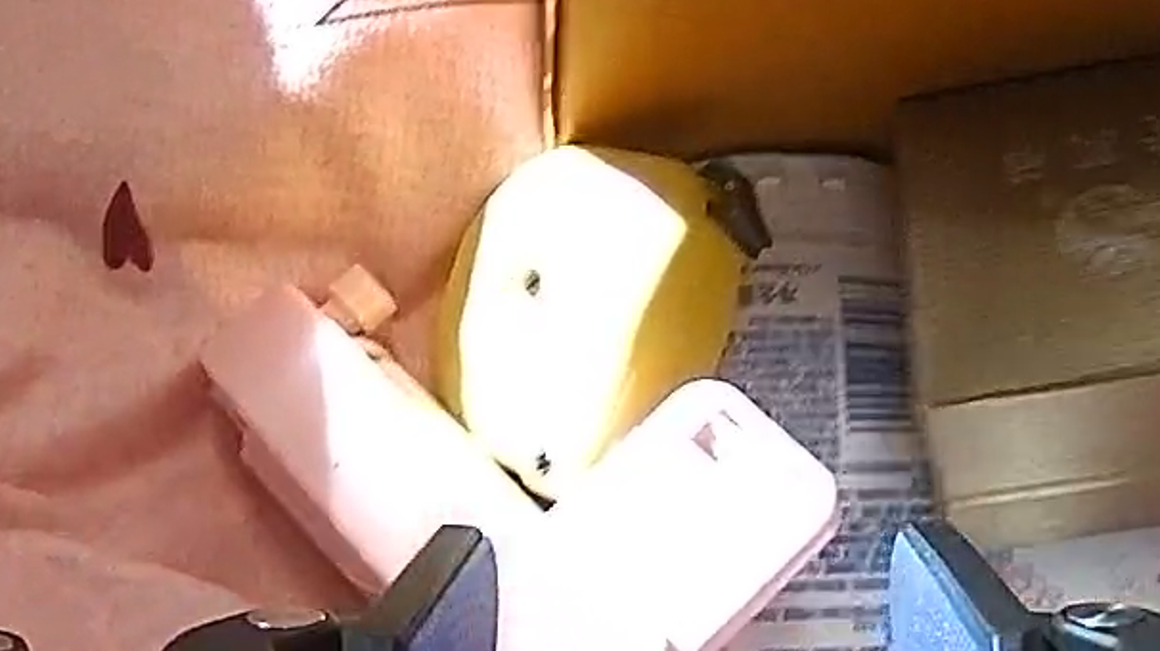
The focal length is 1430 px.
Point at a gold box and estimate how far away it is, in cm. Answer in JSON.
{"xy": [1120, 320], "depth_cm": 19.5}
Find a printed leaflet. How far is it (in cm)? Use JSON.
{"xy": [824, 359], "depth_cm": 22.0}
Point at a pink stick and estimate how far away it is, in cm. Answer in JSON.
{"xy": [335, 435], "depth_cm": 18.6}
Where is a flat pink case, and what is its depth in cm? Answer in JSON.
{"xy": [680, 550], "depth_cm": 18.1}
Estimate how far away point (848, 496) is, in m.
0.213
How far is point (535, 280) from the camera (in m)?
0.220
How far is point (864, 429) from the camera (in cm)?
21.7
